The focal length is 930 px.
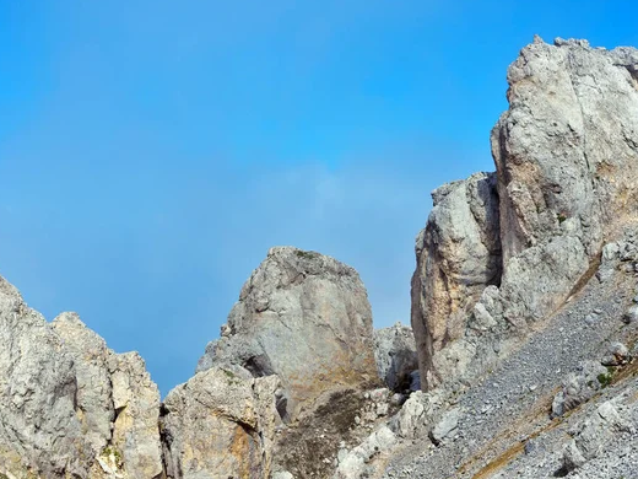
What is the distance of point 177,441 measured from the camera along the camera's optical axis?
41246 millimetres

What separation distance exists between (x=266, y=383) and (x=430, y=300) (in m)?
31.3

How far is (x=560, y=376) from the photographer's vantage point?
53.4m

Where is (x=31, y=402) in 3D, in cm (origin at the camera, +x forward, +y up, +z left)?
(3370, -589, 1042)

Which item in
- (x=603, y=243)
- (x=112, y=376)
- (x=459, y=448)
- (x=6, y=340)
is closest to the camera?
(x=6, y=340)

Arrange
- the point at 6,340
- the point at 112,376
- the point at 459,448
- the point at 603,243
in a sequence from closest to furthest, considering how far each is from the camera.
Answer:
the point at 6,340
the point at 112,376
the point at 459,448
the point at 603,243

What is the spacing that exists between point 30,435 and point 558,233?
43985mm

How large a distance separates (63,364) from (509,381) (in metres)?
31.2

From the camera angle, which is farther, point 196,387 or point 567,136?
point 567,136

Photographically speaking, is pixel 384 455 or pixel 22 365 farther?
pixel 384 455

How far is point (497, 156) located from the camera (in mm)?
70459

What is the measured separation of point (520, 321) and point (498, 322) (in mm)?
1691

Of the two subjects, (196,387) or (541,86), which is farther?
(541,86)

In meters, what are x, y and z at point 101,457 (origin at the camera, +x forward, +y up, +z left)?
(36.77, -8.62, 8.62)

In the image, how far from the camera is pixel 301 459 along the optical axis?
73483 millimetres

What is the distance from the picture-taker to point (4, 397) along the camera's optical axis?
108 ft

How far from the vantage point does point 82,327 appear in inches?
1595

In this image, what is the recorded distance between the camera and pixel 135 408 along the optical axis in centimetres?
4039

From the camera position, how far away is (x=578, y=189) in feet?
222

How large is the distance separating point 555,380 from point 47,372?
99.9 ft

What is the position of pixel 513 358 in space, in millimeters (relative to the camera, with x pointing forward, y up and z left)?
(60425, -7740, -12714)

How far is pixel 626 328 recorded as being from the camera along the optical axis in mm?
53049

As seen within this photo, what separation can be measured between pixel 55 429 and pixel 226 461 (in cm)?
1000
